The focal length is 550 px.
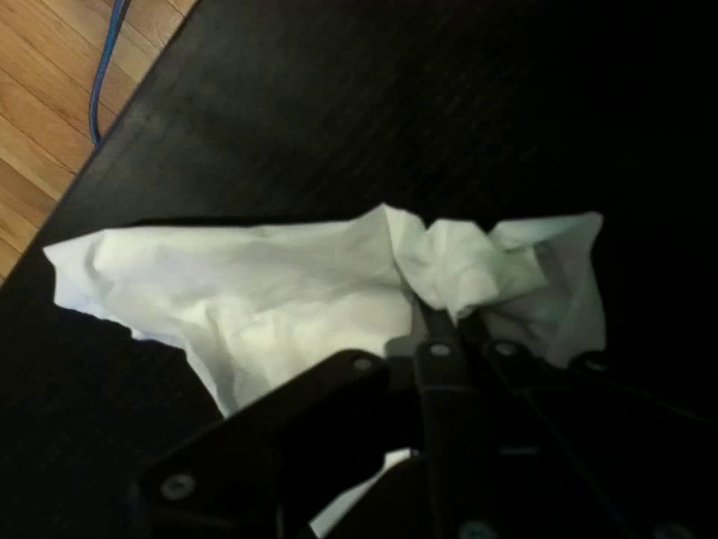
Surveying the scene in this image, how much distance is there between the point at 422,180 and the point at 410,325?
0.043 m

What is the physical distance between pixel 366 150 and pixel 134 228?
75mm

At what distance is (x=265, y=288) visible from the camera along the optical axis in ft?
0.563

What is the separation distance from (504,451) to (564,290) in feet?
0.268

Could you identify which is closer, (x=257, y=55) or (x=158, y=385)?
(x=257, y=55)

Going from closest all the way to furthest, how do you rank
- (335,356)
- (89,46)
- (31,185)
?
(335,356)
(89,46)
(31,185)

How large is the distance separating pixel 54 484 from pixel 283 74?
0.173m

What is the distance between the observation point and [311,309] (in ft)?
0.564

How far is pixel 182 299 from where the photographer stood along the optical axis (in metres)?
0.172

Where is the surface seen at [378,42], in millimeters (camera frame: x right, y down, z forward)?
(5, -62, 151)

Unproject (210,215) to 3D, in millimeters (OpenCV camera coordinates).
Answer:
(-46, -17, 168)

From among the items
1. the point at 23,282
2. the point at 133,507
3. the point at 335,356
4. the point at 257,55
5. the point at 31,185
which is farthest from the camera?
the point at 31,185

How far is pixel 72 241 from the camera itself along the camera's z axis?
16.6 centimetres

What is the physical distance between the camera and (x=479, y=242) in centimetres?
16.1

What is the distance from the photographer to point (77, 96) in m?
0.872

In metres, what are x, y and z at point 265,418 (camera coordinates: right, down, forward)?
(-0.017, 0.028, 0.101)

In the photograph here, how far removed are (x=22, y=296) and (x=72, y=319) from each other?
18mm

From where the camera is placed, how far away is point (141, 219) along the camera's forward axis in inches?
6.65

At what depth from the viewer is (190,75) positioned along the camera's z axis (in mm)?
155

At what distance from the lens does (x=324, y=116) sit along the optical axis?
0.158m

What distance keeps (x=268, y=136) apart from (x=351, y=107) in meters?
0.026

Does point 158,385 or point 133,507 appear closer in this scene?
point 133,507

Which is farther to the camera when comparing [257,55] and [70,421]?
[70,421]
